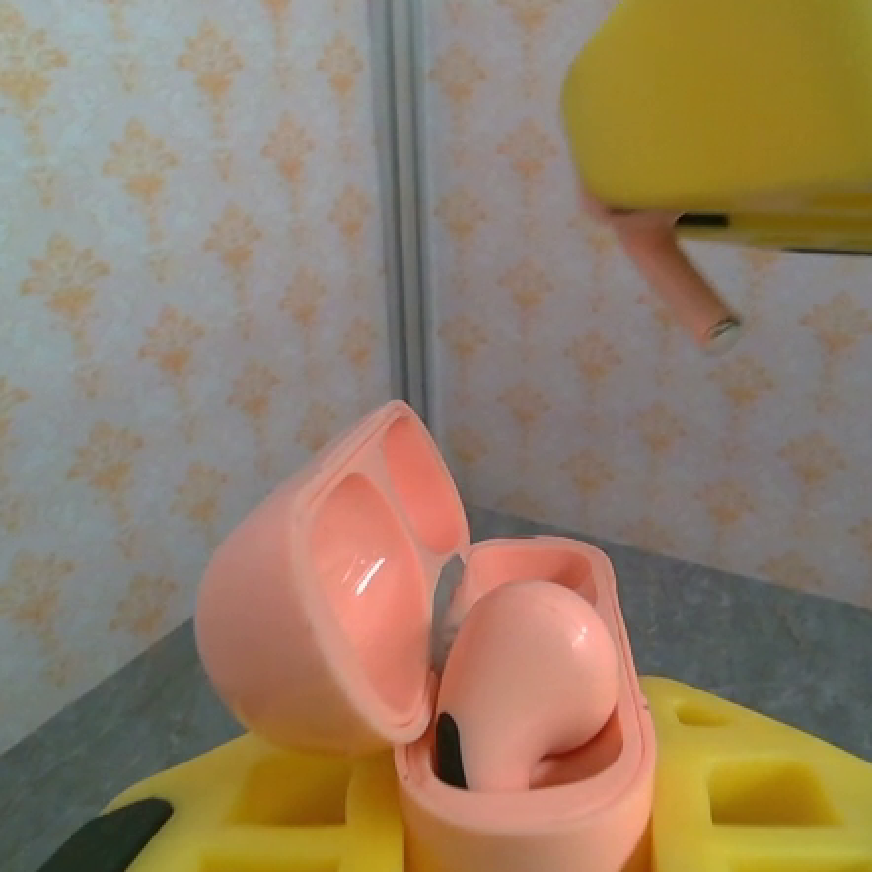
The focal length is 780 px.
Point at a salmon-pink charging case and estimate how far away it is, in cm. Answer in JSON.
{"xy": [360, 612], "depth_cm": 6.8}
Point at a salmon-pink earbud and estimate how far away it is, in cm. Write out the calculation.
Location: (525, 695)
Edges: (440, 685), (616, 685)
Span in the image = 616 - 440 = 176 px
Physical span ≈ 1.5 cm
Distance = focal length · physical span / span in the image = 780 · 1.5 / 176 = 6.6 cm
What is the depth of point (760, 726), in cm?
7.3
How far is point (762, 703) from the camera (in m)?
0.55
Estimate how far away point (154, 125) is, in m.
0.51
